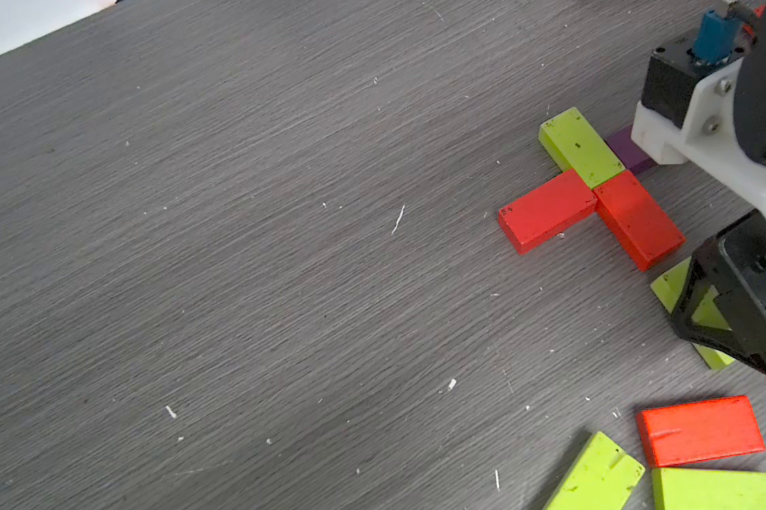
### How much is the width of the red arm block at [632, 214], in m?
0.033

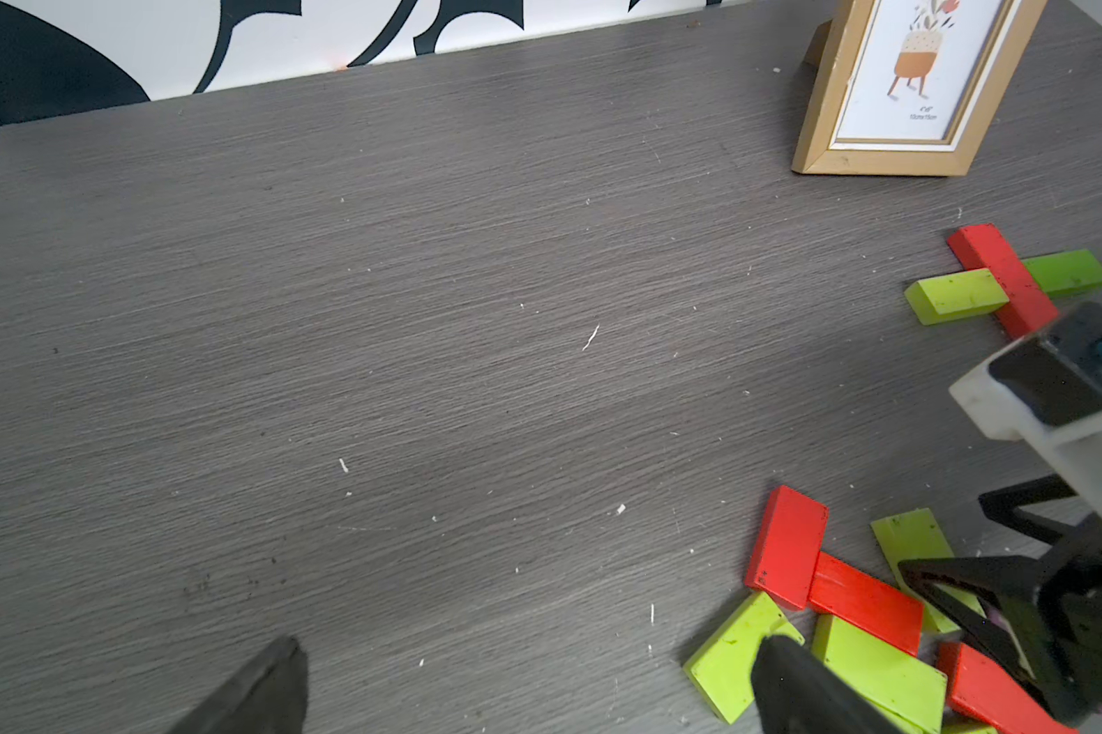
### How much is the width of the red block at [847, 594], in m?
0.028

